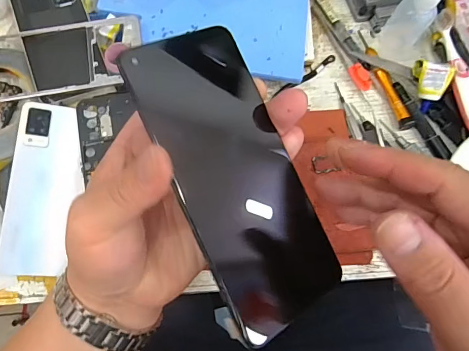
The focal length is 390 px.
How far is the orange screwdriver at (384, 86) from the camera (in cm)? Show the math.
Edge pixels: (359, 33), (408, 128)
Actual size across the line of sight ≈ 11.0 cm
Apparent size = sqrt((408 - 359)^2 + (128 - 33)^2) = 107 px
Depth = focal length * actual size / apparent size = 390 * 11.0 / 107 = 40.1 cm
